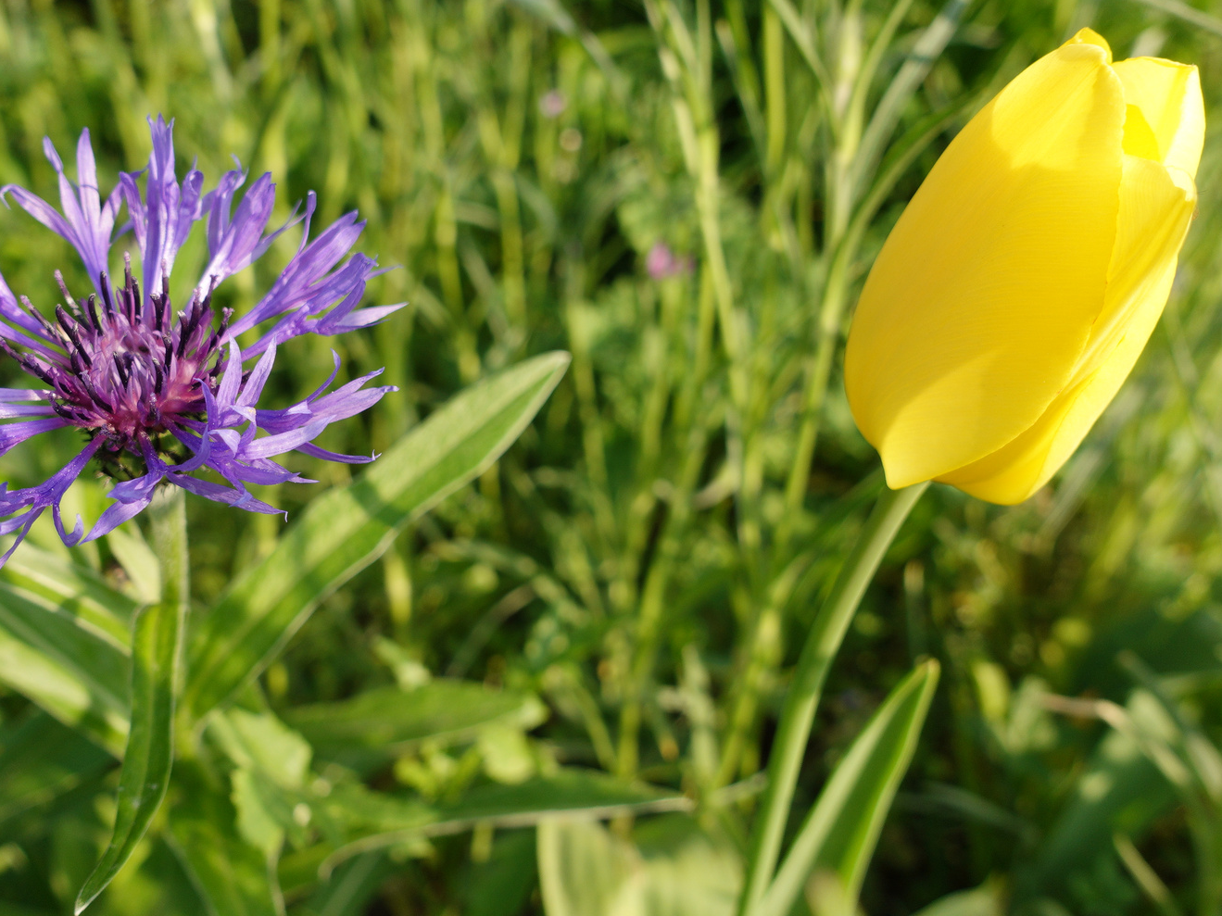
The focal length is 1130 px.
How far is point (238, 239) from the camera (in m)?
0.168
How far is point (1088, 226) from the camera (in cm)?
11.5
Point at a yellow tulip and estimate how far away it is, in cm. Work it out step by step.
Location: (1027, 272)
Endpoints: (902, 485), (1148, 60)
Apparent size = √((1148 − 902)² + (485 − 60)²) = 491 px
True size ≈ 5.3 cm
Depth = focal length × true size / apparent size = 1130 × 5.3 / 491 = 12.2 cm
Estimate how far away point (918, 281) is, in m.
0.129
